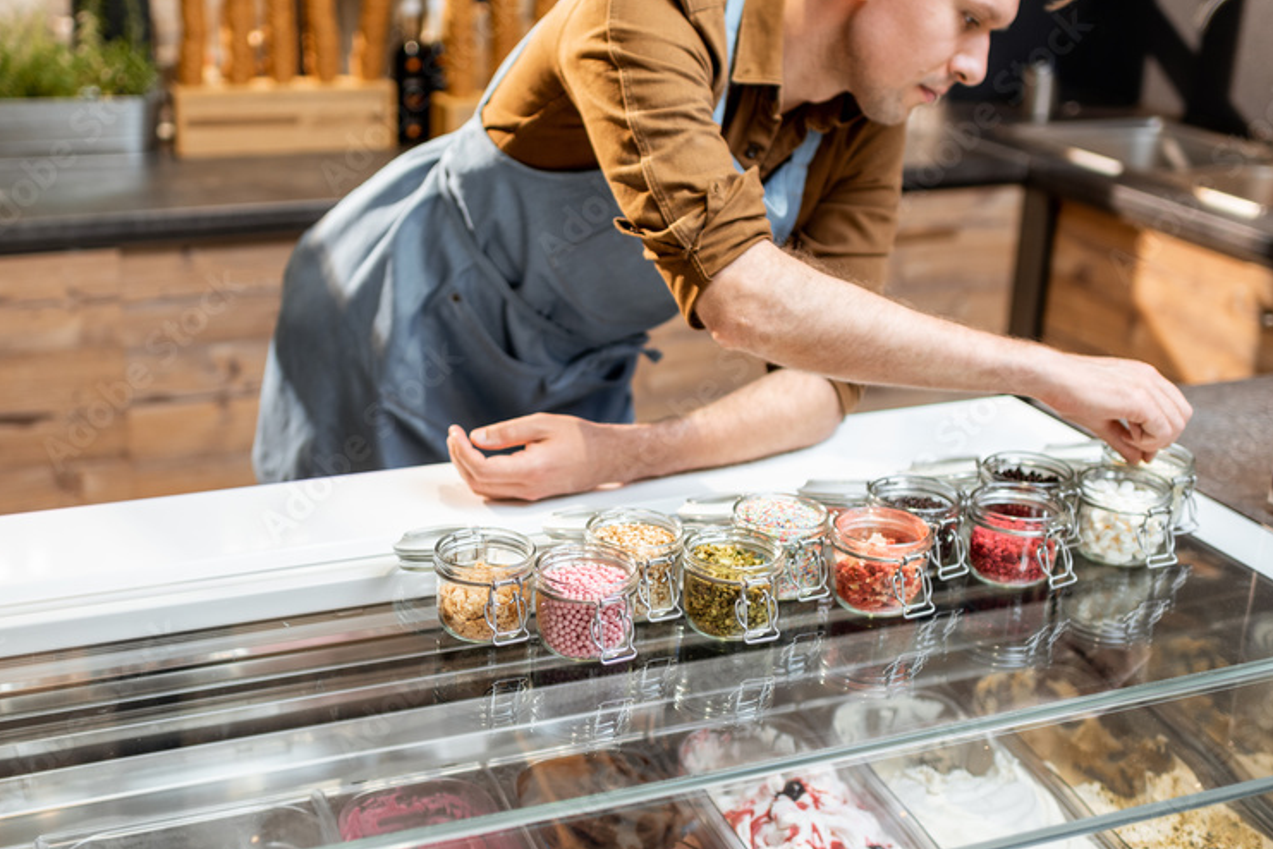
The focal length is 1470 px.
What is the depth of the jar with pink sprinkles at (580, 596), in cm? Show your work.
Edges: (586, 544), (586, 661)
Real size ≈ 8.8 cm
Size in the image = 661 - 544 = 117 px
Distance = focal length · real size / size in the image = 1470 · 8.8 / 117 = 110.6 cm
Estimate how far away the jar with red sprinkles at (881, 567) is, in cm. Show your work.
Edges: (881, 506), (881, 616)
Real size ≈ 8.8 cm
Size in the image = 616 - 506 = 110 px
Distance = focal length · real size / size in the image = 1470 · 8.8 / 110 = 117.6 cm
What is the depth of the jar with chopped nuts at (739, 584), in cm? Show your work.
Edges: (732, 526), (732, 641)
Real size ≈ 8.9 cm
Size in the image = 641 - 526 = 115 px
Distance = focal length · real size / size in the image = 1470 · 8.9 / 115 = 113.8 cm
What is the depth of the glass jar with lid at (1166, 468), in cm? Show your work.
Edges: (1099, 463), (1195, 463)
Real size ≈ 8.8 cm
Size in the image = 1195 - 1099 = 96 px
Distance = focal length · real size / size in the image = 1470 · 8.8 / 96 = 134.8 cm
